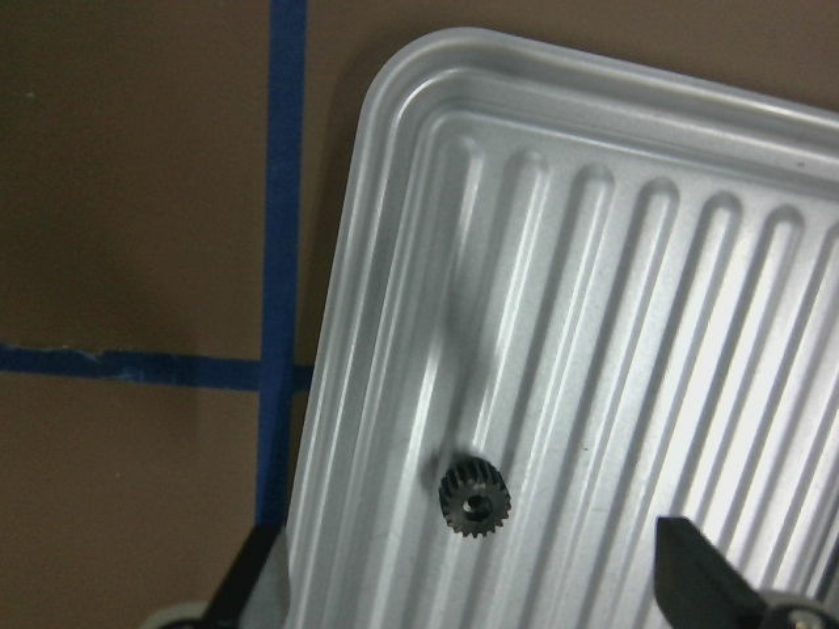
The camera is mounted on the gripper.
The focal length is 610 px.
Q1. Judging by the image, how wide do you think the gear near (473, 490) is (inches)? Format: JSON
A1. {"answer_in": 0.8}

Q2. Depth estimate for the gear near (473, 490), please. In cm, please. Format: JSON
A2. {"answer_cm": 18.3}

